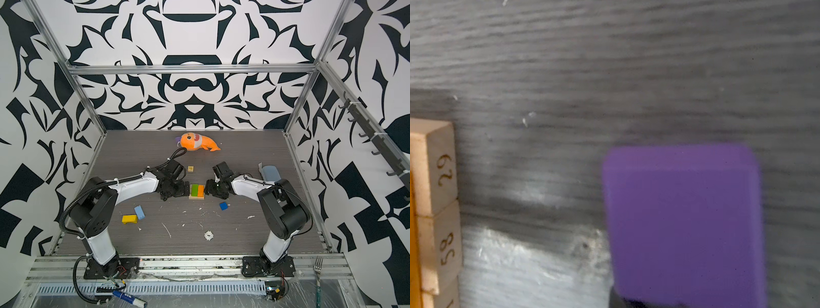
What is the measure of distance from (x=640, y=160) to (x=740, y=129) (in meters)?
0.02

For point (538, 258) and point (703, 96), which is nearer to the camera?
point (703, 96)

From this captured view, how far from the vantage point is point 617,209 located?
3.24 inches

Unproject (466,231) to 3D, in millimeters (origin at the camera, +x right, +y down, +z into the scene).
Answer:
(-50, 25, 110)

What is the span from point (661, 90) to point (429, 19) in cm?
7.0

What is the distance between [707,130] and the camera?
0.09m

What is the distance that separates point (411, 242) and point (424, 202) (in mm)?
12

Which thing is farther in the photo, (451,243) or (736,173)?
(451,243)

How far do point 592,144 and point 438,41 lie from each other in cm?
5.5

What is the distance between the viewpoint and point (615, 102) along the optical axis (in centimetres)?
9.0

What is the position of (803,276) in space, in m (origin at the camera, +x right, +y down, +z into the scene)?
(0.039, 0.024, 0.096)

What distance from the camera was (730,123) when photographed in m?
0.09

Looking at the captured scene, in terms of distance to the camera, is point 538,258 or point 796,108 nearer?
point 796,108

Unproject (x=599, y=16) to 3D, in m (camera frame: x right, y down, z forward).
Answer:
(-0.004, -0.032, 0.084)

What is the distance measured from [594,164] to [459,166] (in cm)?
4.4

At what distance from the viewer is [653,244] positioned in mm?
83

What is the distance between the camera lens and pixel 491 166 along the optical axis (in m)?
0.10

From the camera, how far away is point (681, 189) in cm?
7.8

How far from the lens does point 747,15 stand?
8.1 centimetres

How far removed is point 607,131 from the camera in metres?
0.09

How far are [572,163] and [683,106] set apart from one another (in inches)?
1.23
